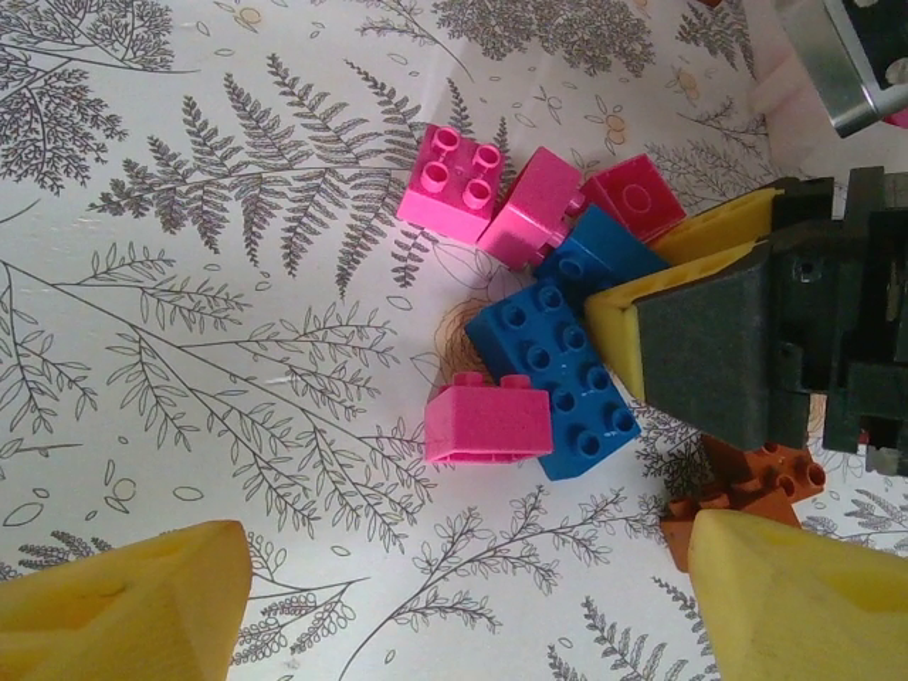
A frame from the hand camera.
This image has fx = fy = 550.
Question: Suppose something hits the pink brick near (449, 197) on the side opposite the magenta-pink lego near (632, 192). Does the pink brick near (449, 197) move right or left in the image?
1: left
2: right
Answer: 2

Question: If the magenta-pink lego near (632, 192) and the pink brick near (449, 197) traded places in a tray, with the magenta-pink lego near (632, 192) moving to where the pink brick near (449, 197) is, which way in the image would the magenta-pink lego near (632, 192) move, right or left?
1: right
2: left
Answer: 2

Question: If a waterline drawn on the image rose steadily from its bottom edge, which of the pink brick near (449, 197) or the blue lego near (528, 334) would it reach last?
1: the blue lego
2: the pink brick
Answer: 2

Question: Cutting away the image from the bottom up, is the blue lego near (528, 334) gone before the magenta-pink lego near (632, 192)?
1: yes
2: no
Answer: 1

